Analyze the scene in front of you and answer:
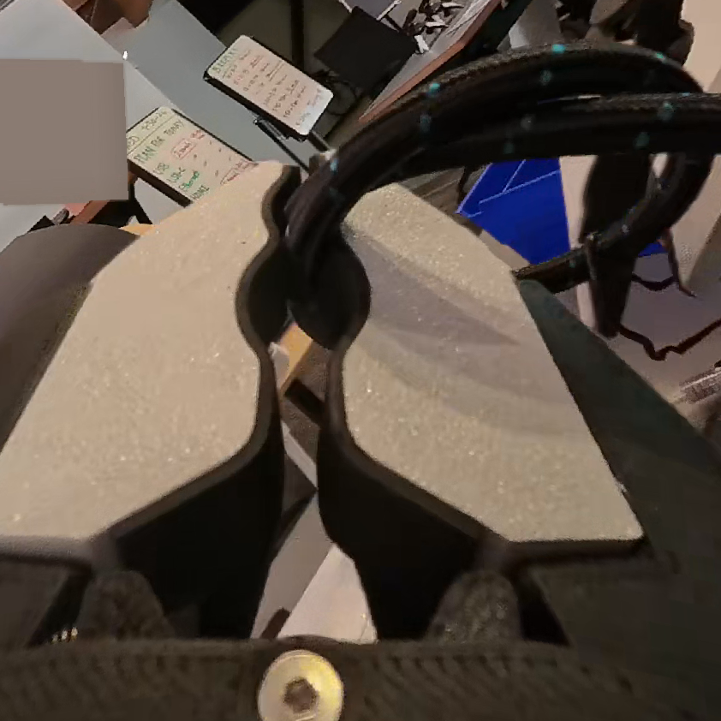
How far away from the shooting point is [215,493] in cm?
7.0

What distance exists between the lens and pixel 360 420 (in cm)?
7.7

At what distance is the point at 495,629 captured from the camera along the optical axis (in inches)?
2.46

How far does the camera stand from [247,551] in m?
0.081
